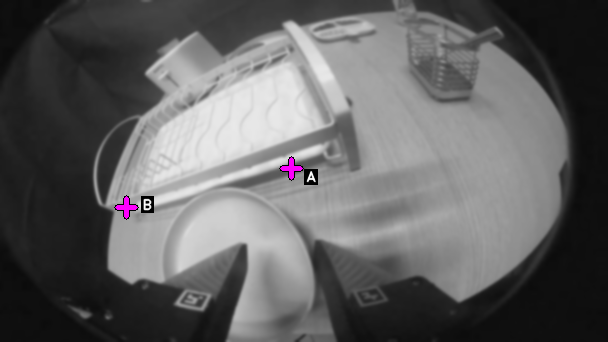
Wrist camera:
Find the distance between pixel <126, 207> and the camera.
11.2in.
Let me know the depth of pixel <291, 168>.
8.7in.
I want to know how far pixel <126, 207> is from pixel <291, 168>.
14.4in.
